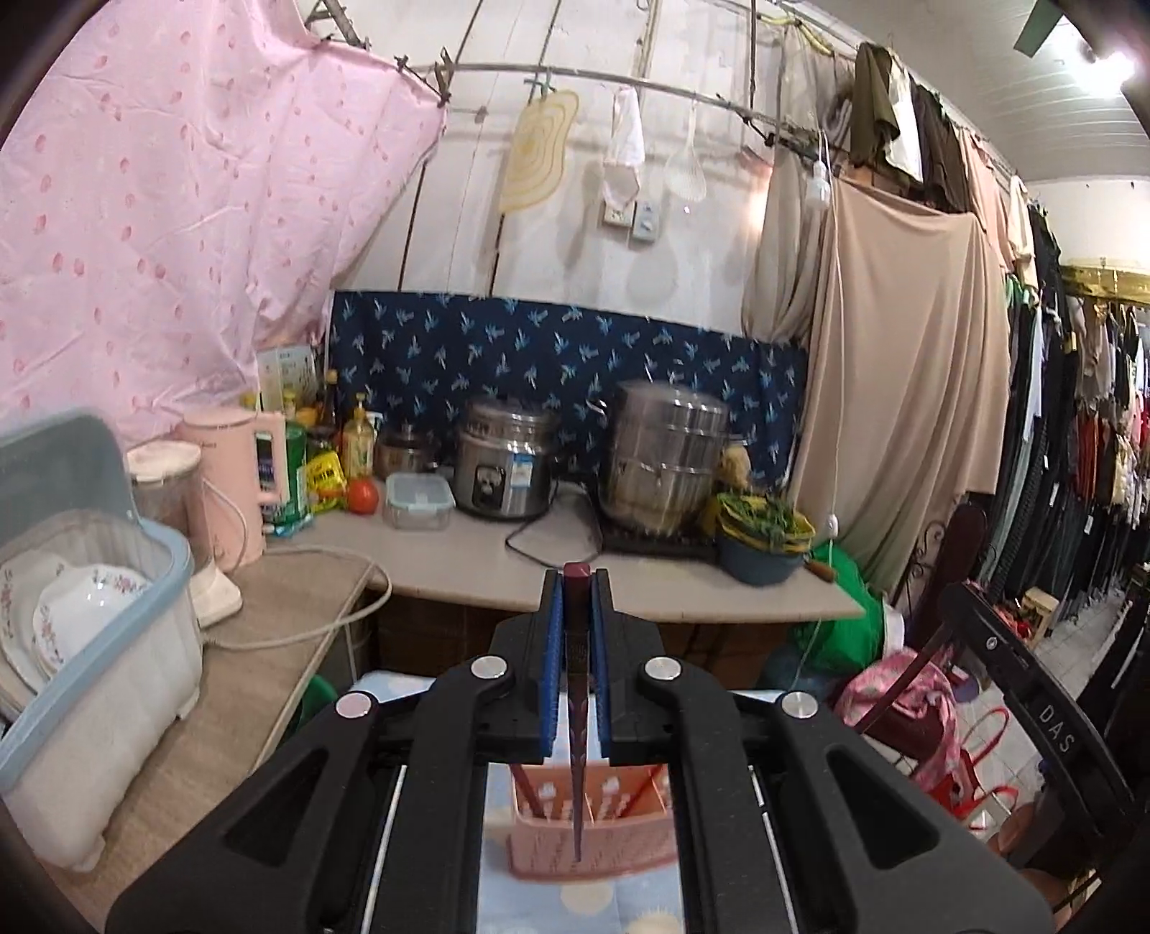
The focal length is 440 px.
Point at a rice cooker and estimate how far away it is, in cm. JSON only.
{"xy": [504, 471], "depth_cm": 97.2}
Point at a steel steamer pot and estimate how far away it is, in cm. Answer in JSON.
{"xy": [665, 460], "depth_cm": 92.1}
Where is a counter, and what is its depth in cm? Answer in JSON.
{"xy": [504, 568], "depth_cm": 82.2}
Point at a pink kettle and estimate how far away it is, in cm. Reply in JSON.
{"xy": [231, 489], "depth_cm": 53.0}
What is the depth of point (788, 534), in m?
0.862
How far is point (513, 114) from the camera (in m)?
1.060
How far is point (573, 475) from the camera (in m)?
1.345
